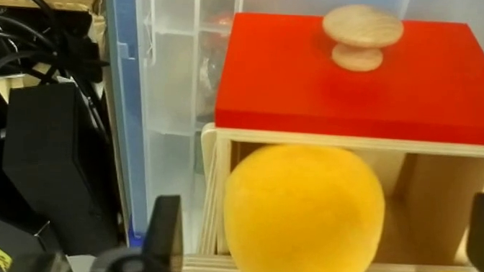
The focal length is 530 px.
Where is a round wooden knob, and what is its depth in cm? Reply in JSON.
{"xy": [364, 28], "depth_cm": 21.2}
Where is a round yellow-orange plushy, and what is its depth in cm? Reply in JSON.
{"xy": [302, 188], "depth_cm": 20.2}
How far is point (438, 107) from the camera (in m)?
0.20
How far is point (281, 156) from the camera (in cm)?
20.7
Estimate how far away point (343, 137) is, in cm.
20.4
